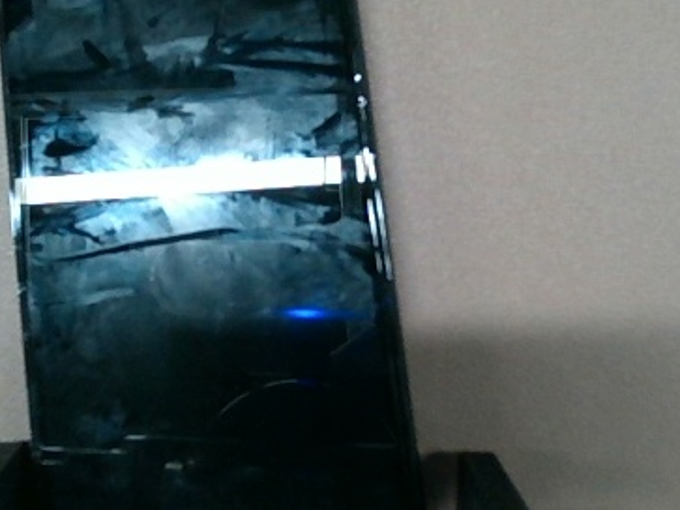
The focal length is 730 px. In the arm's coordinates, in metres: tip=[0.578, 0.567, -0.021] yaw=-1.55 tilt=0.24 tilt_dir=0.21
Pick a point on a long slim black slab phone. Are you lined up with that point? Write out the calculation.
Long slim black slab phone: at (225, 434)
Spot straight below the gripper: (251, 465)
Offset right in the picture ≈ -0.002 m
Offset up in the picture ≈ 0.013 m
Picture right, in the arm's axes = (cos(yaw), sin(yaw)) = (cos(-1.55), sin(-1.55)) = (0.021, -1.000)
Picture up, in the arm's axes = (-sin(yaw), cos(yaw)) = (1.000, 0.021)
Move = offset right × picture right + offset up × picture up = -0.002 × (0.021, -1.000) + 0.013 × (1.000, 0.021) = (0.013, 0.002) m
New position = tip + move = (0.578, 0.567) + (0.013, 0.002) = (0.591, 0.569) m
Distance to move = √(0.013² + 0.002²) = 0.013 m
Lined up (within 0.02 m)? 0.013 < 0.02, so yes
